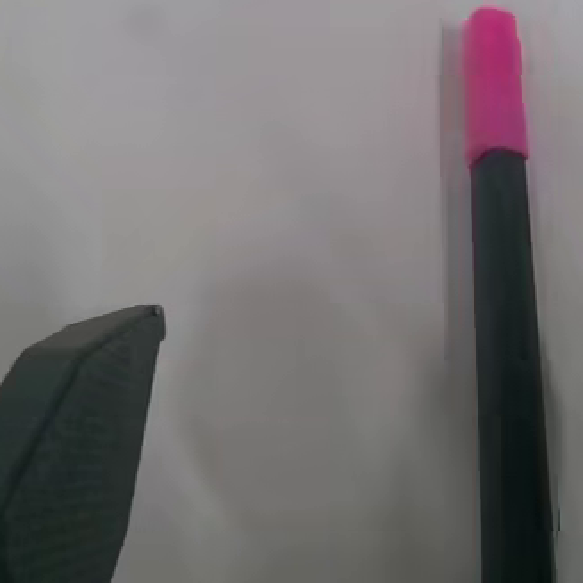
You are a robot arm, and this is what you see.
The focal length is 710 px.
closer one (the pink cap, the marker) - the marker
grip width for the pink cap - 1 cm
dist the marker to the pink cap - 6 cm
